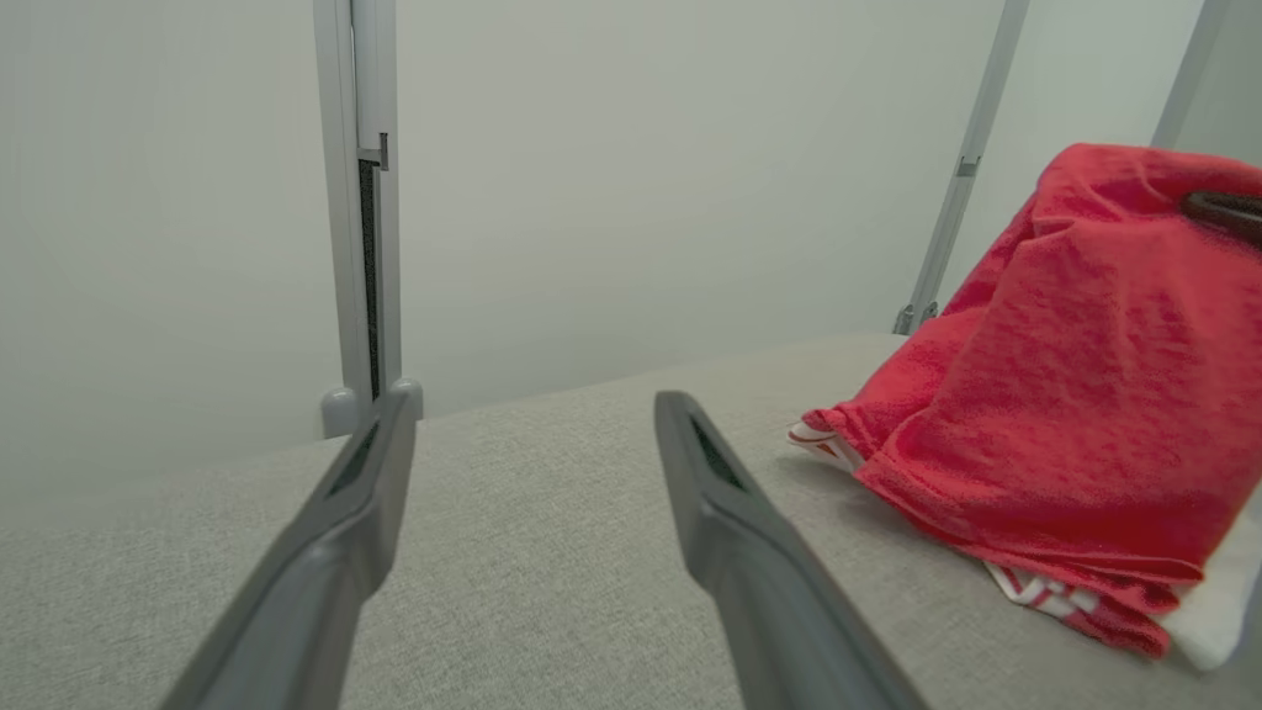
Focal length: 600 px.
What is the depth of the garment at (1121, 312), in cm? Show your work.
True size ≈ 20.2 cm
Edge pixels: (993, 577), (1199, 154)
Size in pixels = √((1199 − 993)² + (577 − 154)²) = 470 px
Depth = focal length × true size ÷ size in pixels = 600 × 20.2 ÷ 470 = 25.8 cm
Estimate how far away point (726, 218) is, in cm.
81.4
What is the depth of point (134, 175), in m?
0.477
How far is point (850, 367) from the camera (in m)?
0.502
